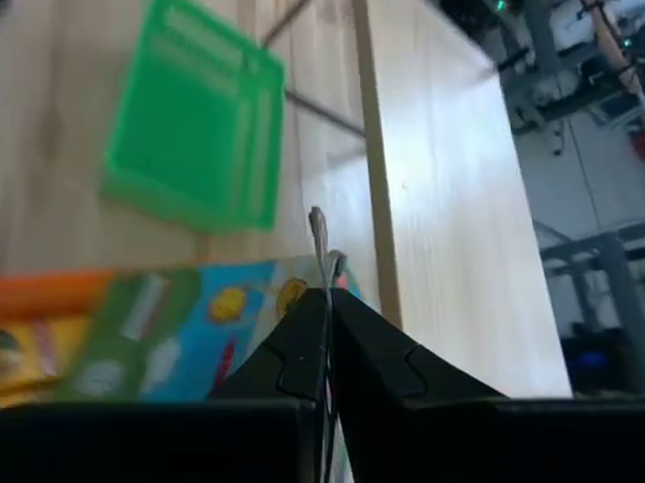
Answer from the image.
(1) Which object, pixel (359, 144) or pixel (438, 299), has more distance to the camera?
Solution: Pixel (359, 144).
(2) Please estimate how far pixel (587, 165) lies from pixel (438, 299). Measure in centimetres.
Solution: Roughly 436.9cm.
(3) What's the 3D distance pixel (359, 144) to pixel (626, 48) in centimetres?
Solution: Roughly 358.1cm.
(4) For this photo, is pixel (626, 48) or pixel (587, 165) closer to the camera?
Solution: Pixel (626, 48).
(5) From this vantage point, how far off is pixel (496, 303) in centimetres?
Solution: Roughly 28.9cm.
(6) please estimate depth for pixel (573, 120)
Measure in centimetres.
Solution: Roughly 402.5cm.
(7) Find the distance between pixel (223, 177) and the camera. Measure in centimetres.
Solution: Roughly 33.9cm.
